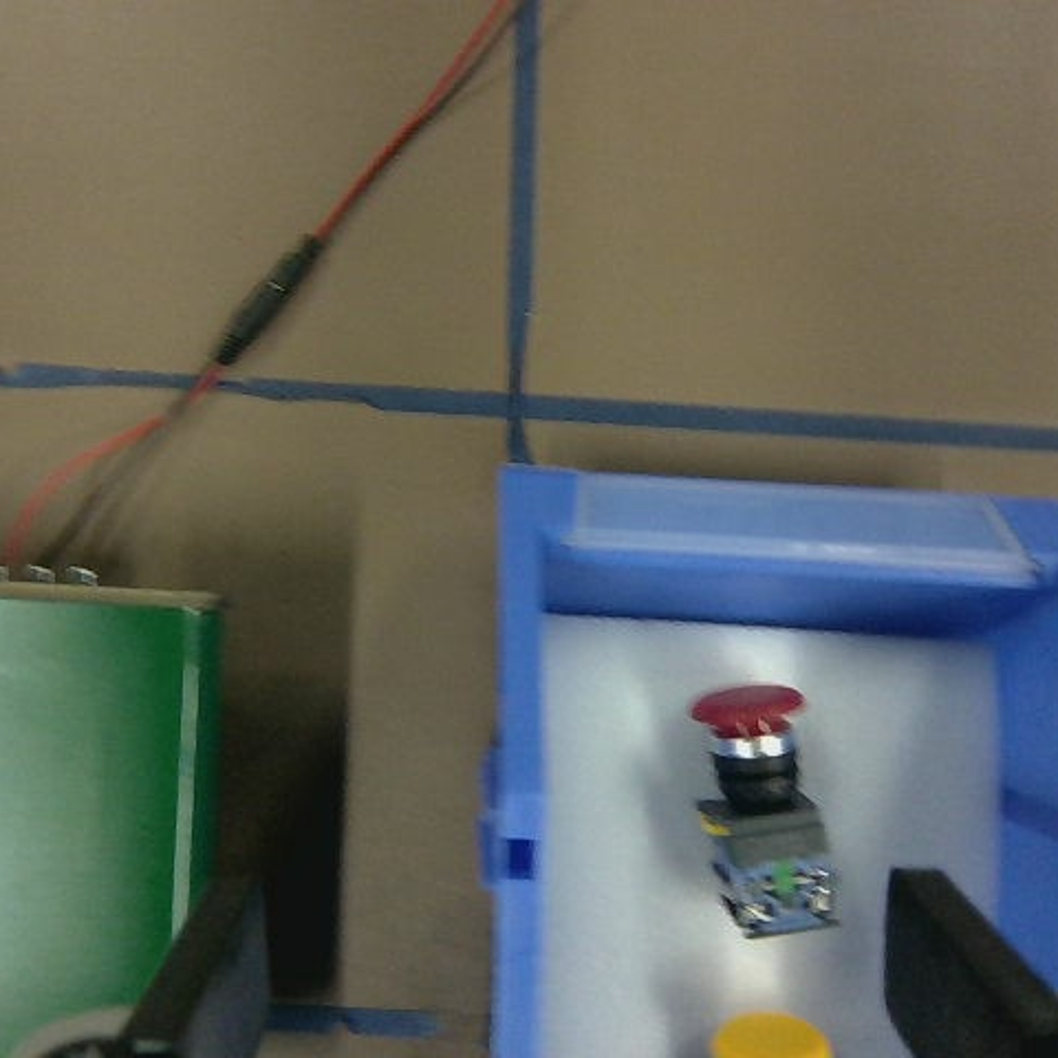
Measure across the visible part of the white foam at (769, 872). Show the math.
True size: about 13.6 cm
Opposite edges: (769, 629), (769, 1008)
Size in pixels = 1008 - 629 = 379 px
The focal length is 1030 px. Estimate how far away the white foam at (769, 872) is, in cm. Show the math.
Depth = focal length * true size / size in pixels = 1030 * 13.6 / 379 = 37.0 cm
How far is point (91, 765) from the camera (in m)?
0.327
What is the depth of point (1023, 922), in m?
0.355
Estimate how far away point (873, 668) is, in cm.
37.5
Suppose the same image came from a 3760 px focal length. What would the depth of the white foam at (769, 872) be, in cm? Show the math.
Depth = focal length * true size / size in pixels = 3760 * 13.6 / 379 = 134.9 cm
